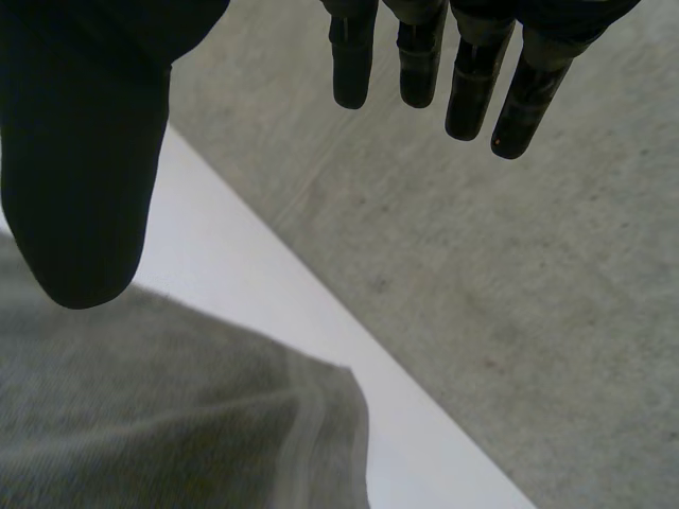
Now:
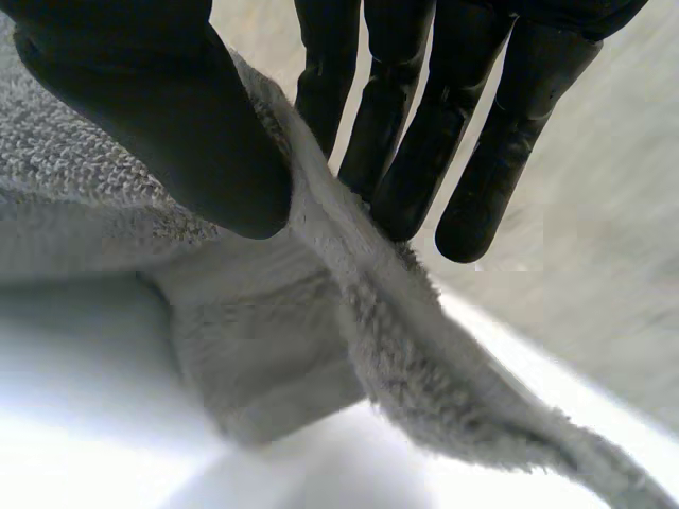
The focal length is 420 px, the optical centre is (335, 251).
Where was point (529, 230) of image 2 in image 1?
[391, 297]
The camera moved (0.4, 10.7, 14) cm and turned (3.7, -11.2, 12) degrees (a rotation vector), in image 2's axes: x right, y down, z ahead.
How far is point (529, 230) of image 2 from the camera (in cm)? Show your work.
In image 1: (391, 297)
Lens distortion: small
With the camera's turn undone = (391, 297) rotated by (-3.7, 11.2, -12) degrees = (490, 305)
Parallax in y = 305 − 230 = 75 px
Pixels from centre = 305 − 251 = 54 px
Depth = (focal length × move down − pixels from centre × move ahead) / parallax = (420 × 10.7 − 54 × 14) / 75 = (4494 − 756) / 75 = 3738 / 75 = 49.8 cm
